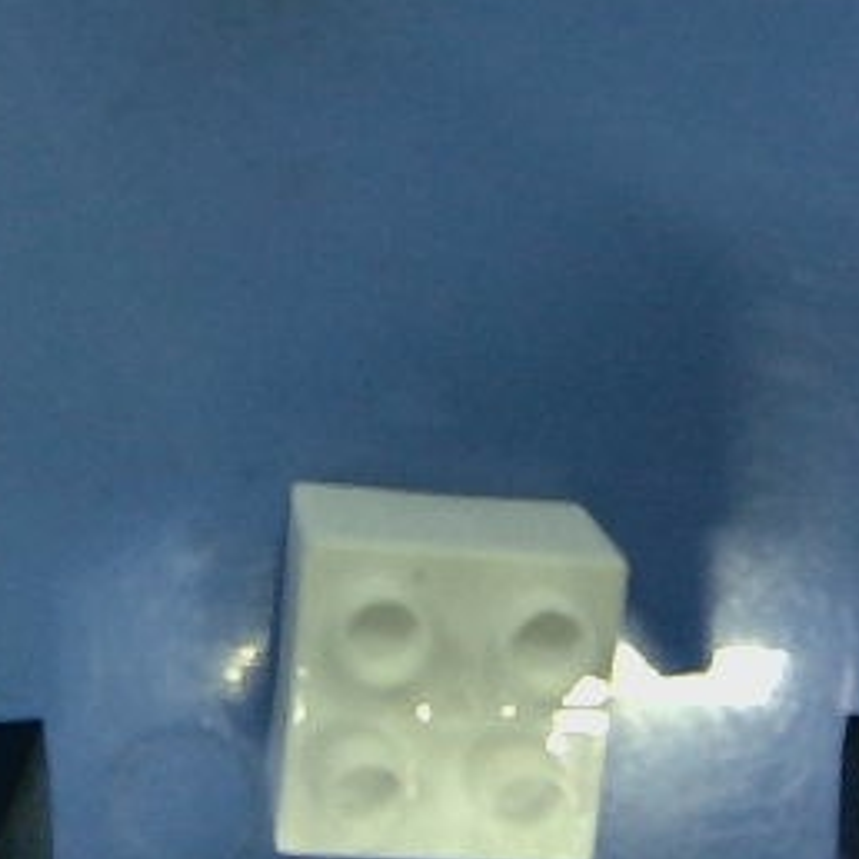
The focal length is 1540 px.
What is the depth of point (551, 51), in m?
0.169
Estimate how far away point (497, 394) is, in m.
0.173
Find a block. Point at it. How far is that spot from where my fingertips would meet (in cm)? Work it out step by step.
Where the fingertips would meet: at (454, 759), depth ≈ 16.0 cm
Block: at (447, 624), depth ≈ 15.5 cm
Forward = object depth − fingertip depth = 15.5 − 16.0 = -0.5 cm
Right of the fingertips ≈ -0.1 cm
Down from the fingertips ≈ -1.5 cm
Distance = √(forward² + right² + down²) = √((-0.5)² + (-0.1)² + (-1.5)²) = 1.6 cm
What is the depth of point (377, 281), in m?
0.171
